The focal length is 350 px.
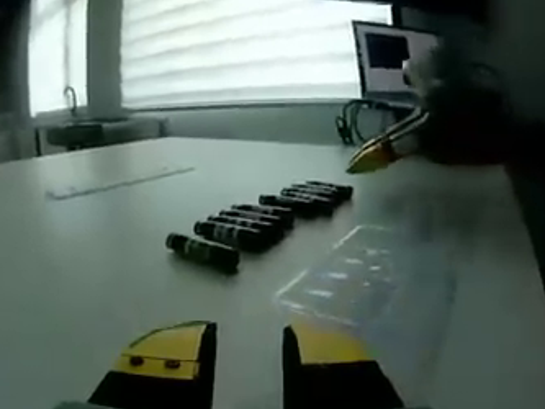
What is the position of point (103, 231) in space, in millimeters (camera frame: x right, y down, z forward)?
(-217, 37, 412)

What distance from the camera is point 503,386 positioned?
0.131 m

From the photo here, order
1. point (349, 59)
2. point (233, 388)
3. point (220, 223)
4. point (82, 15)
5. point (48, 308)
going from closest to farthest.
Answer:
point (233, 388) < point (48, 308) < point (220, 223) < point (349, 59) < point (82, 15)

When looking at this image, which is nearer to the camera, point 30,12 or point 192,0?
point 192,0

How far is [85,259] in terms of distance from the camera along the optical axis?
326 millimetres

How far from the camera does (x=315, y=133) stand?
1.666 meters

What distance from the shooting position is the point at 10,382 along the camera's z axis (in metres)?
0.135

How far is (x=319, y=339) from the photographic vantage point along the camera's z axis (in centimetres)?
10.9

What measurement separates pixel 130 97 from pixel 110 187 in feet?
6.827

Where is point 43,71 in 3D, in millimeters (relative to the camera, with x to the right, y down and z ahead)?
(-2607, -1533, 3144)

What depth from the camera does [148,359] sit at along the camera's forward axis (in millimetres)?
91

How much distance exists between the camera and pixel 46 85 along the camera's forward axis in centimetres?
314.2

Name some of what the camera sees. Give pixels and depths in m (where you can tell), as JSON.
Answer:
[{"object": "bottles", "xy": [257, 218], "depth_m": 0.346}, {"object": "clear box", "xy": [367, 272]}]

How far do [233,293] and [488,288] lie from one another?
205 mm

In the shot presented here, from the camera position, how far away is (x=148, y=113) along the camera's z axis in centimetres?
227.0

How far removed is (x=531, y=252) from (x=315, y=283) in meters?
0.236

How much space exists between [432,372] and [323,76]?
5.293ft
